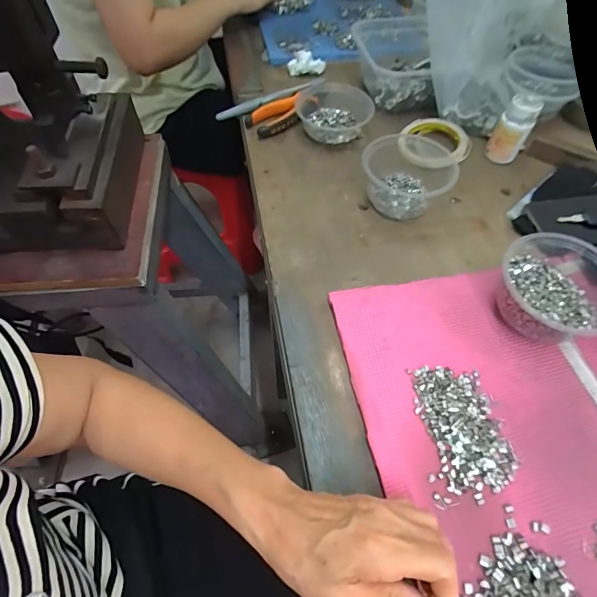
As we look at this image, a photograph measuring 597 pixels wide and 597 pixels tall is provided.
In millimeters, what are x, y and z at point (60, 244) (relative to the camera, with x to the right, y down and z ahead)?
(-309, -69, 488)

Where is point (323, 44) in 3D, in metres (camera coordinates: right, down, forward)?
(0.049, -0.490, 0.725)

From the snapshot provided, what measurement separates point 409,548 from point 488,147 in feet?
1.753

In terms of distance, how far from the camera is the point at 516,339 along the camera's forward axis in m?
0.393

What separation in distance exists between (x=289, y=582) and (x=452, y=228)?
1.380ft

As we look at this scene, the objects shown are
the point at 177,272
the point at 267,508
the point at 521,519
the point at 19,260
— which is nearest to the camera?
the point at 267,508

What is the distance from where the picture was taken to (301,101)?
1.886 feet

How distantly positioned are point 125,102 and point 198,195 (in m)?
0.867

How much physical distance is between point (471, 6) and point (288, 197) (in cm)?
34.9

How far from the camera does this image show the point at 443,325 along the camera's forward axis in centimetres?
39.7

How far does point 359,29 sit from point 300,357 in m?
0.594

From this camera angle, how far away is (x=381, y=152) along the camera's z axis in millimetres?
491

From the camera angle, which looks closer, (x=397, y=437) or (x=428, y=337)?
(x=397, y=437)

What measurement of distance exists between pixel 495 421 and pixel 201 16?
29.76 inches

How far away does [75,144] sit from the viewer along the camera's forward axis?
0.492 metres

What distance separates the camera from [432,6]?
0.498m

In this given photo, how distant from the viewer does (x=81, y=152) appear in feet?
1.654

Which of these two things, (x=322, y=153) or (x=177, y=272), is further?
(x=177, y=272)

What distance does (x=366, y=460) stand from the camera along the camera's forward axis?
33.5 centimetres

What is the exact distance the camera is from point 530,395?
36.2 cm

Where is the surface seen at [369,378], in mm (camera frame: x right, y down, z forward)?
(70, 78, 370)

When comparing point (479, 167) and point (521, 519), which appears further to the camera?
point (479, 167)

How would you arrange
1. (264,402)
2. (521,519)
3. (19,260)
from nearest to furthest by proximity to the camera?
(521,519), (19,260), (264,402)
